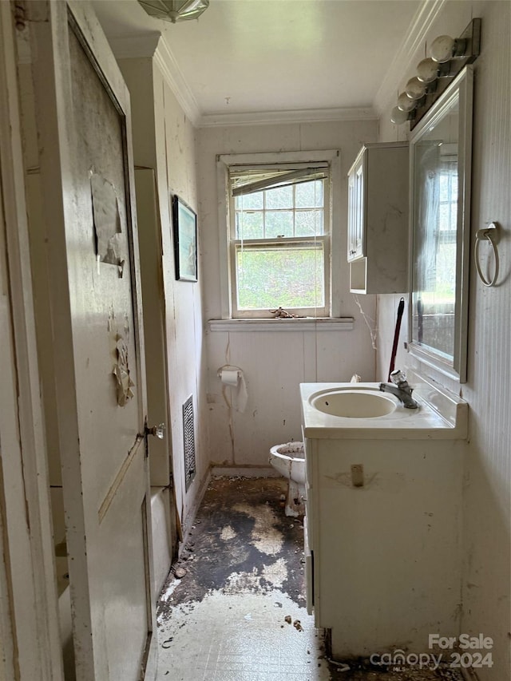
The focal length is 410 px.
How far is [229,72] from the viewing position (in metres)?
2.09

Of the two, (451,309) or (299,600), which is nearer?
(451,309)

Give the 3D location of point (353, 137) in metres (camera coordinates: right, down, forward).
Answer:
(0.64, -1.34, 2.67)

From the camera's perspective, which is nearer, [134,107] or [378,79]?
[134,107]

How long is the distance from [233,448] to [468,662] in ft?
6.08

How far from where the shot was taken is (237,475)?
2.96 m

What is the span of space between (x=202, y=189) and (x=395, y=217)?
145 centimetres

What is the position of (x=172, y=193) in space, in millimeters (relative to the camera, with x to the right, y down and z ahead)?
(-430, -758, 2092)

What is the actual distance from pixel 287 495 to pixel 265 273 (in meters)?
1.50

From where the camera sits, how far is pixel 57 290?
71 cm

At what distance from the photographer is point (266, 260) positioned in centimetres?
288

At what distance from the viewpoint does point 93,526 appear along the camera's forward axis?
0.81m

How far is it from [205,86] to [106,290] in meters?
1.83

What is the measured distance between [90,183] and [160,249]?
1.03 m

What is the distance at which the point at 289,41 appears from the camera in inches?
71.9

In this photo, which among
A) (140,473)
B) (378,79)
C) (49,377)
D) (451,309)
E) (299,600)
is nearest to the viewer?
(49,377)

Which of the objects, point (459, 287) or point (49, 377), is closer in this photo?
point (49, 377)

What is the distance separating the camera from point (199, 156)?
276cm

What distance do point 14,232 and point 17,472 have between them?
1.17 feet

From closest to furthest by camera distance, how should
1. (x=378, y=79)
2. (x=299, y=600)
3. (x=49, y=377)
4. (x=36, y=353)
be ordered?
(x=36, y=353) < (x=49, y=377) < (x=299, y=600) < (x=378, y=79)

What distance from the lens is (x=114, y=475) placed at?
0.98 meters

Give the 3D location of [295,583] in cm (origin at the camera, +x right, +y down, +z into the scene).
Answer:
(19, 112, 187)

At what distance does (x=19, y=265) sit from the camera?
61 cm
